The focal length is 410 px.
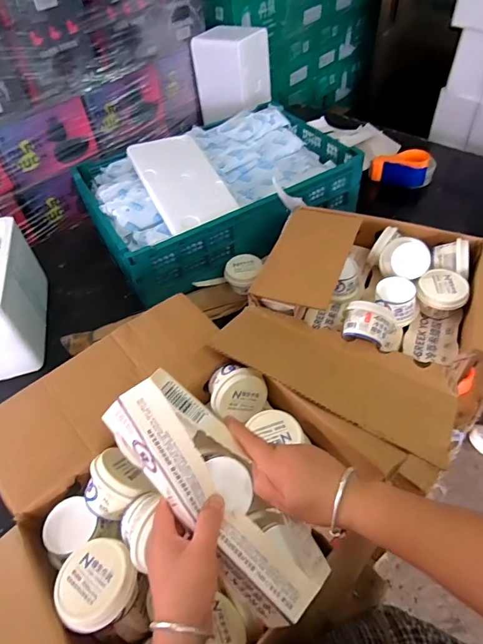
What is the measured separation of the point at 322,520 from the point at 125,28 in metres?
1.25

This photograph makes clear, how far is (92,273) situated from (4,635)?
0.71 m

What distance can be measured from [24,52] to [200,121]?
58.6 cm

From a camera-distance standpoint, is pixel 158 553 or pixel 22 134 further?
pixel 22 134

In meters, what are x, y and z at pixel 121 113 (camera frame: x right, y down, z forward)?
(-0.342, -0.594, 1.154)

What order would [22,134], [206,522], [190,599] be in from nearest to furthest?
[190,599] < [206,522] < [22,134]

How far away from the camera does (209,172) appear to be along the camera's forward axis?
0.91 meters

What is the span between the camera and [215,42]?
117.4 cm

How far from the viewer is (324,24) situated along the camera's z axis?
5.562 ft

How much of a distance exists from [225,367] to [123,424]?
227mm

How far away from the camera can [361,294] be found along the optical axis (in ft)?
2.57

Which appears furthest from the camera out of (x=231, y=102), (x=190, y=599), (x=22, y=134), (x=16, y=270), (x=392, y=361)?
(x=231, y=102)

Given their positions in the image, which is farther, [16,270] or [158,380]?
[16,270]

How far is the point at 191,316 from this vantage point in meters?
0.65

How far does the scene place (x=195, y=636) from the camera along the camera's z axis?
33.2 cm

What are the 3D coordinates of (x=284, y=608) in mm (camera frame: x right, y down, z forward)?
(40, 270, 382)

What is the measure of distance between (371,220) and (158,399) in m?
0.61

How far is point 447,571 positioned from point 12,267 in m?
0.81

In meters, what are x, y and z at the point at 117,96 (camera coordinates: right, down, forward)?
(-0.345, -0.628, 1.128)

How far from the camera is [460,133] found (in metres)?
1.34

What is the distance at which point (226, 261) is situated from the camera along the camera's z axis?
0.90 meters

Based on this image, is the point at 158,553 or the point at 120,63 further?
the point at 120,63

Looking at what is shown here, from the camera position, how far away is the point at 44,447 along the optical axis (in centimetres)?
53.7
